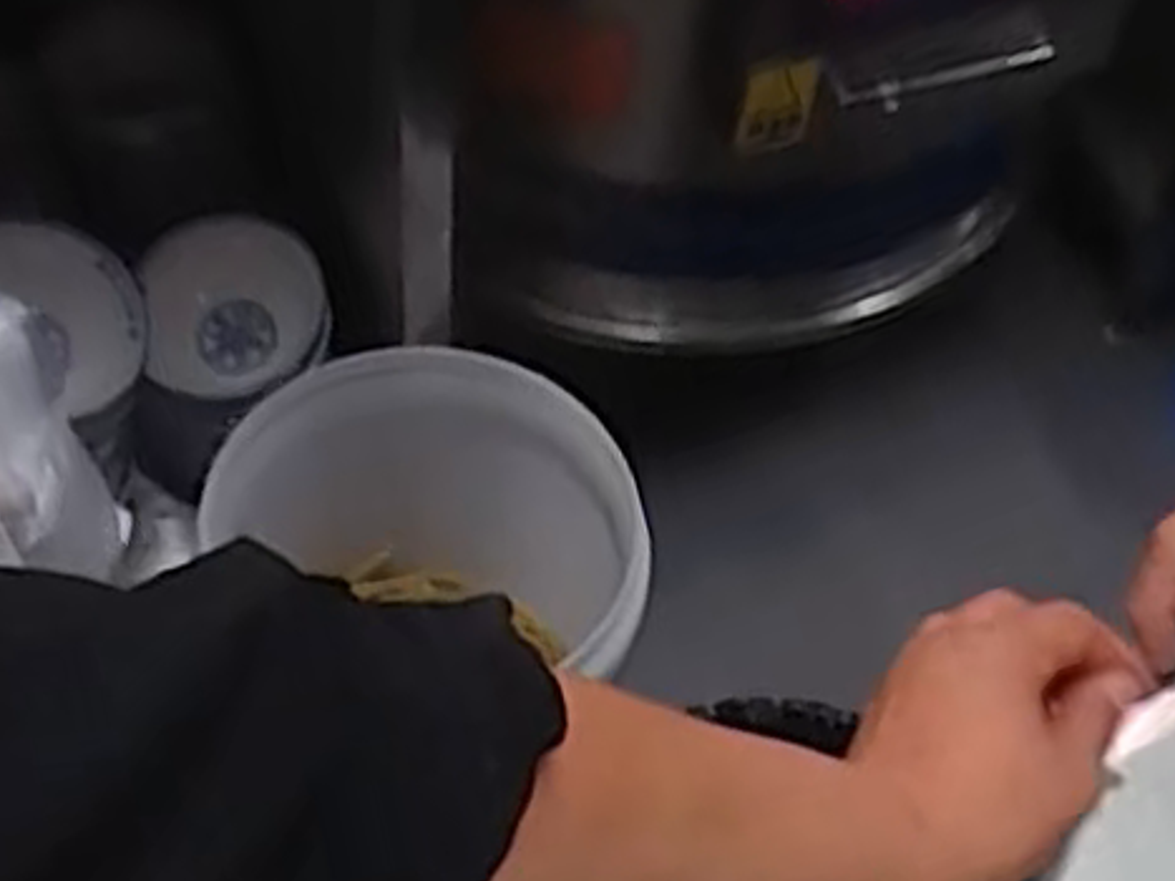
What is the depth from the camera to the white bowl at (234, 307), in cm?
135.9
